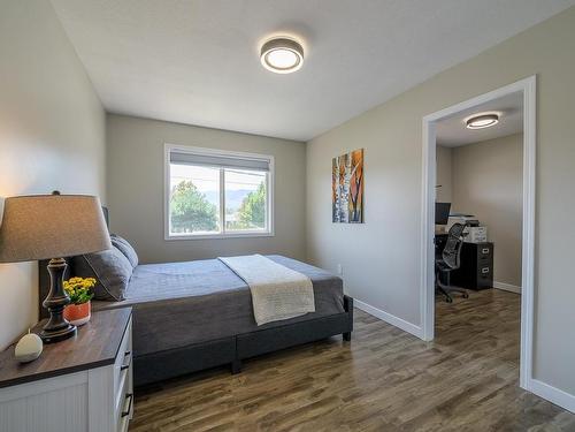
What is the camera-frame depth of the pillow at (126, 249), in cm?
259.4
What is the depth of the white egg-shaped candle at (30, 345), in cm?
96.9
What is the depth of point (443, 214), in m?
4.234
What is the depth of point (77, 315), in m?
1.327
